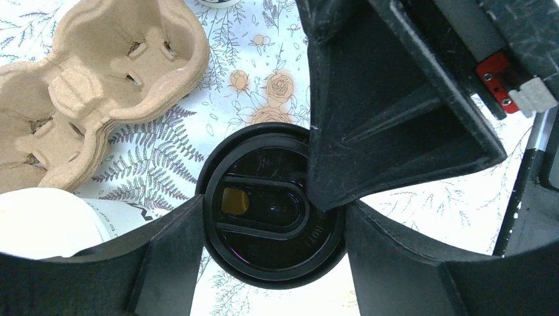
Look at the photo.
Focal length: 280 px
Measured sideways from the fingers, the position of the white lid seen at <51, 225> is 11.2 centimetres left.
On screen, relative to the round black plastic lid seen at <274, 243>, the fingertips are higher.
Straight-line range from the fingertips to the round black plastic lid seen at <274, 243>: 2.4 centimetres.
